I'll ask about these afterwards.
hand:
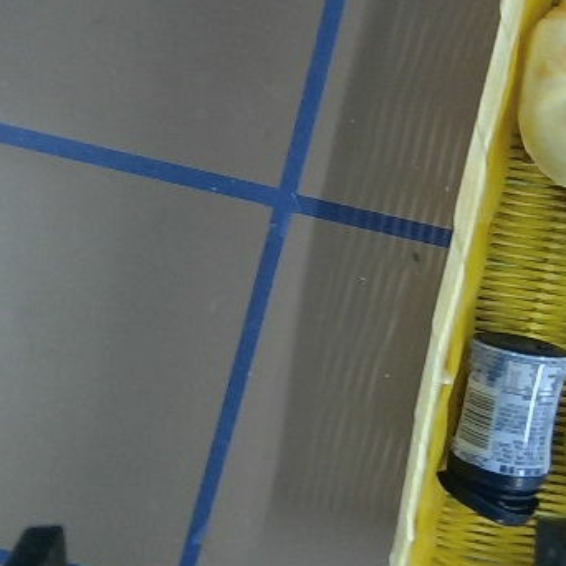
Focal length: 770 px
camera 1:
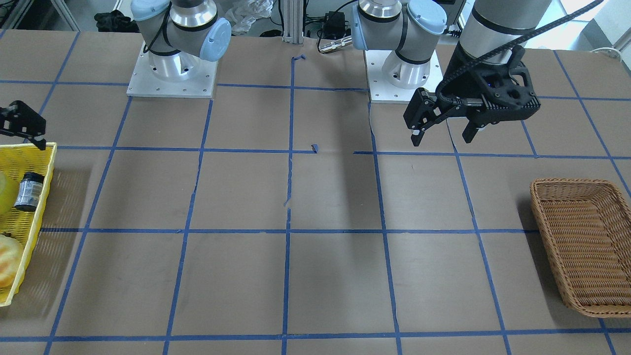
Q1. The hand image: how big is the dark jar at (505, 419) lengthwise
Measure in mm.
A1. 90 millimeters end to end.

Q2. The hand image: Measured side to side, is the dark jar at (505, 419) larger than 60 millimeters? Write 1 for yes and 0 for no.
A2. 0

